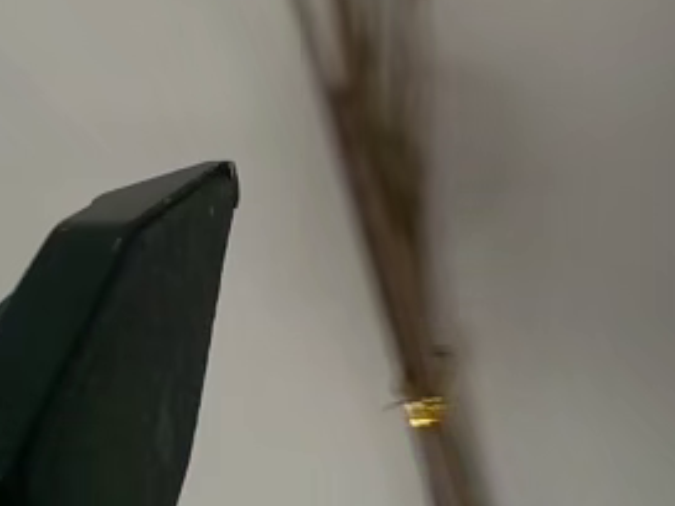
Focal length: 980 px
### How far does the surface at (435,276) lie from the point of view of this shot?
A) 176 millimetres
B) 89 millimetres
A) 176 millimetres

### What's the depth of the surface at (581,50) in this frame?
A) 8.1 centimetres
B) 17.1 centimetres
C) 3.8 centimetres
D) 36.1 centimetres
B) 17.1 centimetres

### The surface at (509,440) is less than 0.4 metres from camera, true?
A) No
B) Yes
B) Yes

